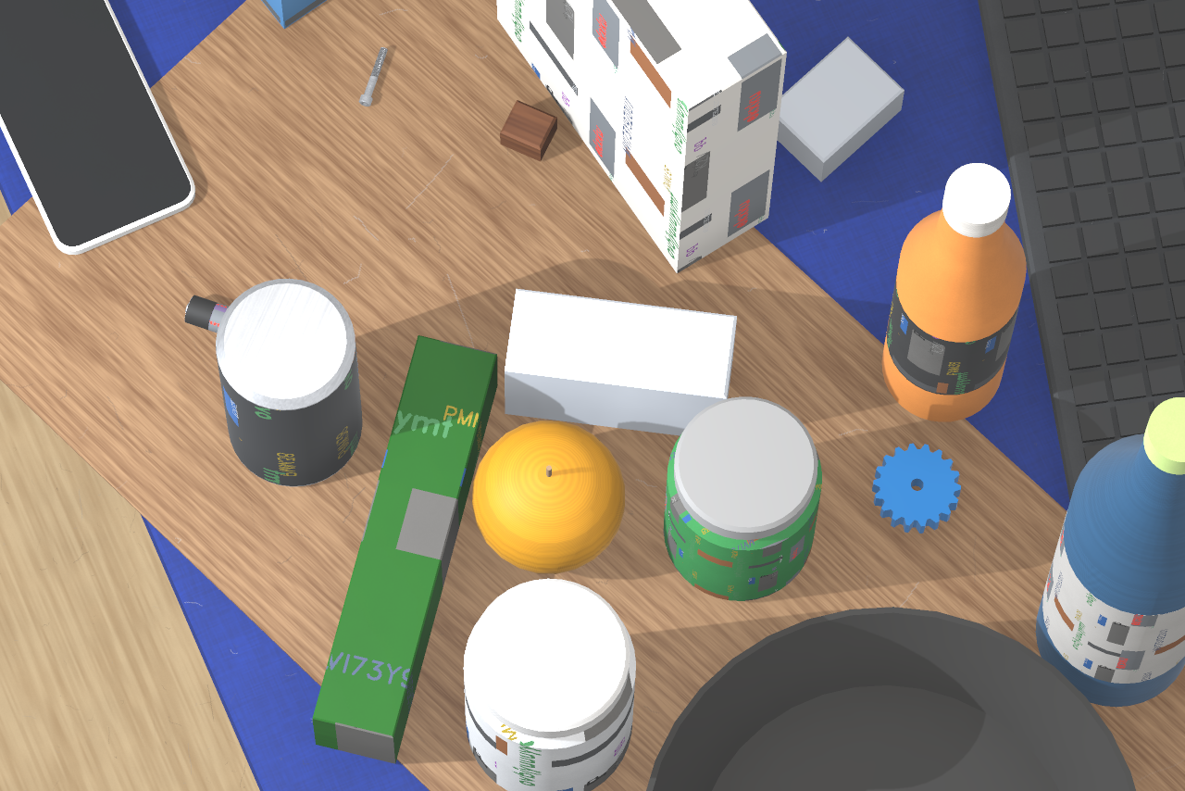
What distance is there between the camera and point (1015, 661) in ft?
8.70

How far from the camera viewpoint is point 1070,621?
2.60 meters

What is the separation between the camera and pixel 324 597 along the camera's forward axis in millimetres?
2699

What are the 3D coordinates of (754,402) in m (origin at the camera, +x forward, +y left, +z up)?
(2.622, -0.077, -0.003)

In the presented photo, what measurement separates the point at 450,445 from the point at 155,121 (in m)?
0.24

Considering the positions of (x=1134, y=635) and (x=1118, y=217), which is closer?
(x=1134, y=635)

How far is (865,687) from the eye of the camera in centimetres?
268.3

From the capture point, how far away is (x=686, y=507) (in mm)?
2614

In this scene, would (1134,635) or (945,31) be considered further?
(945,31)

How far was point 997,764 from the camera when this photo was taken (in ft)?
8.76

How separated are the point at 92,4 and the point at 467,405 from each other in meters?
0.30

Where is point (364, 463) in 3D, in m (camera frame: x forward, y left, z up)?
(2.722, 0.112, -0.033)

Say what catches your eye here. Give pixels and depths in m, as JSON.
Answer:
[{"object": "jar", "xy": [549, 688], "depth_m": 2.562}, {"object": "can", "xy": [290, 382], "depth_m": 2.607}]

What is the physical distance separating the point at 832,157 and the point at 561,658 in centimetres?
33.4

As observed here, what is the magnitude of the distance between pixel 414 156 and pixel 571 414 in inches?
6.40

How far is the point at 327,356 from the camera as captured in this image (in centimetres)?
261.1

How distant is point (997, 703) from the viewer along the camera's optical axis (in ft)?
8.77
